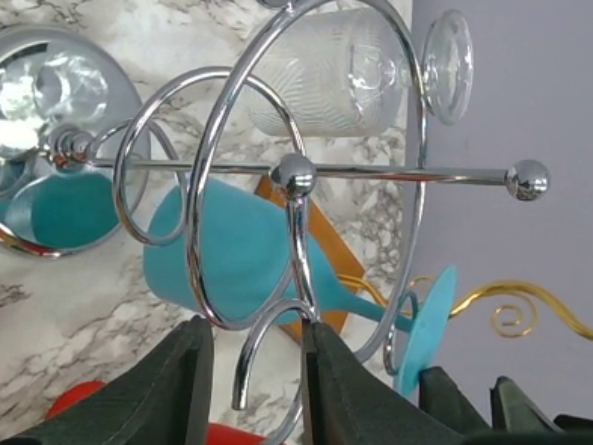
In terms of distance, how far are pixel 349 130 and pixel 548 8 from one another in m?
0.525

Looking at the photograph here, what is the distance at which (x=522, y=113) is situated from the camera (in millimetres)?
758

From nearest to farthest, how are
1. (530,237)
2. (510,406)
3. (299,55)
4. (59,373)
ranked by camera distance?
(510,406) → (299,55) → (59,373) → (530,237)

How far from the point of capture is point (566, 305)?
0.747 meters

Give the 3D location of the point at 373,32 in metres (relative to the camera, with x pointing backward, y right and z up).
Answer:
(-0.309, 0.039, 0.097)

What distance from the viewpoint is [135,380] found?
98 mm

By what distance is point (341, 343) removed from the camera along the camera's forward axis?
0.121m

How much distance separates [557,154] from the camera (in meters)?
0.738

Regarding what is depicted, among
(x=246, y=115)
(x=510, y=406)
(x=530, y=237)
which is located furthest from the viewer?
(x=530, y=237)

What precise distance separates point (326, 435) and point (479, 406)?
32.54 inches

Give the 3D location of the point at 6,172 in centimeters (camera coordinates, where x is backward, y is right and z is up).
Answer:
(-34.7, -17.2, 2.9)

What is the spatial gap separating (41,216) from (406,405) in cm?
33.3

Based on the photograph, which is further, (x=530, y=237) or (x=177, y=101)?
(x=530, y=237)

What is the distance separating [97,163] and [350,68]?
0.590 feet

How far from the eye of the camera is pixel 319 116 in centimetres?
32.5

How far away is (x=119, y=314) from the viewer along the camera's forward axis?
0.447 m

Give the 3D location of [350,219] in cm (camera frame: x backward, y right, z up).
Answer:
(-71.7, 6.5, 0.3)

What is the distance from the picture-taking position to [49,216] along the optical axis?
0.373m

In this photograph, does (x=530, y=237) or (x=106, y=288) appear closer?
(x=106, y=288)

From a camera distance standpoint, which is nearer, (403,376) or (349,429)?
(349,429)

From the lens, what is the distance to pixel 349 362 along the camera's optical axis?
0.109 metres

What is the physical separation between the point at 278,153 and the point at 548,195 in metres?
0.371

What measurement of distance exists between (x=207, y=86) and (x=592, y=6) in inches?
18.94
